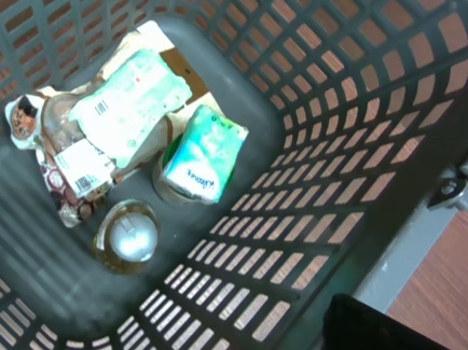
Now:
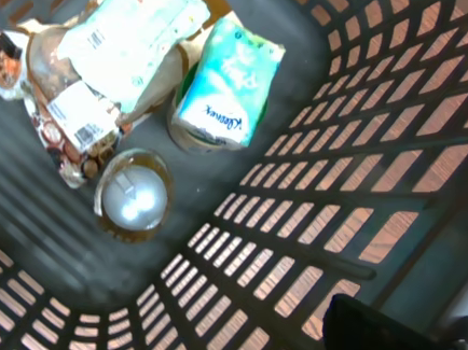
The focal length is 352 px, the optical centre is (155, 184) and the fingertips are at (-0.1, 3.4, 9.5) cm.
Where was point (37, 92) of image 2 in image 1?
[47, 144]
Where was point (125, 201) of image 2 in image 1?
[127, 239]
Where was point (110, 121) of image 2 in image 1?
[106, 173]
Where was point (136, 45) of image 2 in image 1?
[132, 115]
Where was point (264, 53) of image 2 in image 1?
[233, 133]
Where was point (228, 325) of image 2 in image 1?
[198, 341]
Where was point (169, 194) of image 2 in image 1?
[158, 236]
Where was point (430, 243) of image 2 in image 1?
[333, 274]
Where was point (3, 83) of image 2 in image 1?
[19, 135]
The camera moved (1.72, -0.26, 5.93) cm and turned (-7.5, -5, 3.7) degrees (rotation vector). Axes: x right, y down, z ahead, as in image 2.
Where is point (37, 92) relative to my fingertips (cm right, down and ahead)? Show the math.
Match in image 1: (47, 144)
Lens distortion: small
Without the rotation = (47, 144) rotated by (7.5, 5, -3.7) degrees = (74, 104)
Parallax in x = 74 - 37 = 37 px
Pixels from centre = 74 - 155 = -81 px
Depth = (focal length * move right - pixels from centre * move ahead) / parallax = (352 * 1.72 - (-81) * 5.93) / 37 = (605.44 - (-480.33)) / 37 = 1085.77 / 37 = 29.3 cm
Right of the camera: about -9.9 cm
Down from the camera: about -7.8 cm
Offset = (right, down, depth) - fingertips = (-9.9, -7.8, 29.3) - (-0.1, 3.4, 9.5) = (-9.8, -11.2, 19.8) cm
Is that point where the fingertips would close? no
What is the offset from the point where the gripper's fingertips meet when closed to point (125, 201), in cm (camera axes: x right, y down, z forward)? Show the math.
Match in image 1: (127, 239)
Lens distortion: small
Without the rotation = (127, 239) rotated by (7.5, 5, -3.7) degrees = (160, 193)
Parallax in x = 160 - 125 = 35 px
Pixels from centre = 160 - 155 = 5 px
Depth = (focal length * move right - pixels from centre * move ahead) / parallax = (352 * 1.72 - 5 * 5.93) / 35 = (605.44 - 29.65) / 35 = 575.79 / 35 = 16.5 cm
Right of the camera = (x - centre x) * depth / focal length = (125 - 155) * 16.5 / 352 = -1.4 cm
Down from the camera = (y - centre y) * depth / focal length = (201 - 184) * 16.5 / 352 = 0.8 cm
Offset = (right, down, depth) - fingertips = (-1.4, 0.8, 16.5) - (-0.1, 3.4, 9.5) = (-1.3, -2.6, 7.0) cm
Is that point where the fingertips would close? no
